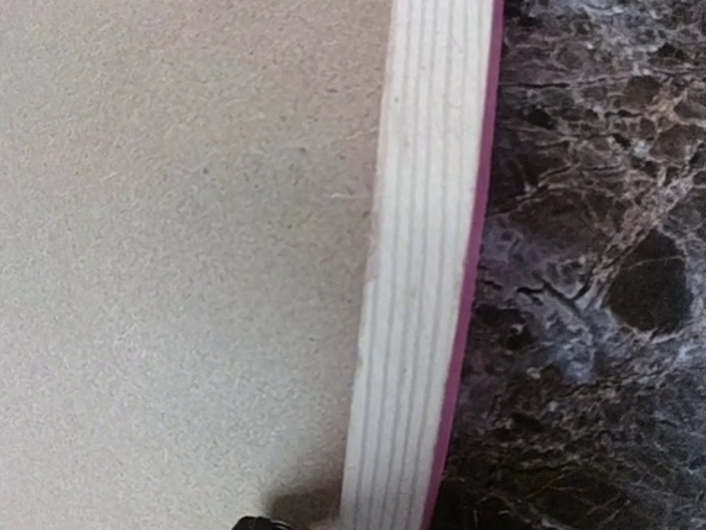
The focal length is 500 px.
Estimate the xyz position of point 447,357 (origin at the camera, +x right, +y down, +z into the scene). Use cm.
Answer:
(1.5, 1.4, 7.6)

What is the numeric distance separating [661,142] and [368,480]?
0.253 ft

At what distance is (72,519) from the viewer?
12.8cm

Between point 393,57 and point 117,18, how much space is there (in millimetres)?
73

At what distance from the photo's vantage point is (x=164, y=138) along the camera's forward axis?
0.10 metres

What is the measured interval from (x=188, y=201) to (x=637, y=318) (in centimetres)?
8.9

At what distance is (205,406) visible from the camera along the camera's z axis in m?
0.10

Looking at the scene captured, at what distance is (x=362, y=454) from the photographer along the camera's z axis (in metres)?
0.08

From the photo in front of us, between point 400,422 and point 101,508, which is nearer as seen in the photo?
point 400,422

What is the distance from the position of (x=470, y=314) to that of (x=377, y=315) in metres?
0.02

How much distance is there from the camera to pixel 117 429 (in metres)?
0.11

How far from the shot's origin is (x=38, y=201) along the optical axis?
0.375 ft

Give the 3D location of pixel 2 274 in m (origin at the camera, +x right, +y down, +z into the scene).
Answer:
(-0.103, 0.002, 0.123)

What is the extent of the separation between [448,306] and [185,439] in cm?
7.1

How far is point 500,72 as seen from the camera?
0.08 meters

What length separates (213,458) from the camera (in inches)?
4.14

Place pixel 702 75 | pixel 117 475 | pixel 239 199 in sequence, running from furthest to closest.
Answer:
pixel 117 475, pixel 239 199, pixel 702 75

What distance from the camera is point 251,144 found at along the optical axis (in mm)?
93

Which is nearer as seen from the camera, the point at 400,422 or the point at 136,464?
the point at 400,422

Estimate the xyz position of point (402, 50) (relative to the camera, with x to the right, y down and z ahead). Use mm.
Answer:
(7, -33, 72)

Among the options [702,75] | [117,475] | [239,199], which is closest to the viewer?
[702,75]

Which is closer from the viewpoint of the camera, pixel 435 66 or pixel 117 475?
pixel 435 66

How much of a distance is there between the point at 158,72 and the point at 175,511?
10.5 cm
